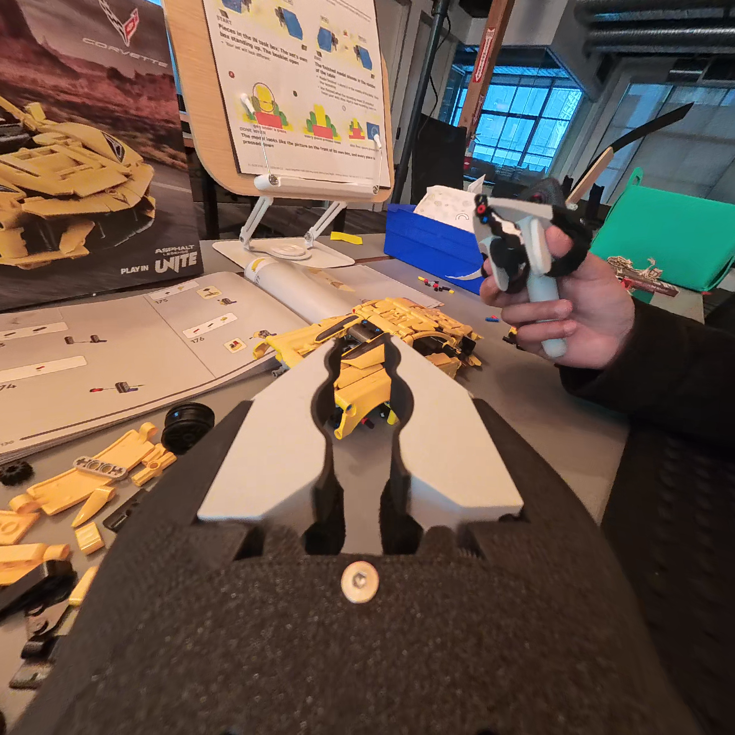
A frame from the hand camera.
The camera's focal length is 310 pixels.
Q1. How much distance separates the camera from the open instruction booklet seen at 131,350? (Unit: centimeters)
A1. About 28.1 centimeters

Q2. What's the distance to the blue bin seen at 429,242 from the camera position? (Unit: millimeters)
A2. About 627 millimeters

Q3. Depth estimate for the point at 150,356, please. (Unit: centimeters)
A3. About 27.9 centimeters

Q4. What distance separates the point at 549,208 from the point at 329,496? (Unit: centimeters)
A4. About 29.2 centimeters

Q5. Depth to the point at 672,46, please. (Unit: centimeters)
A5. About 393.3 centimeters

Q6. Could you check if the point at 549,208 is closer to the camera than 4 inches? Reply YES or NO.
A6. NO

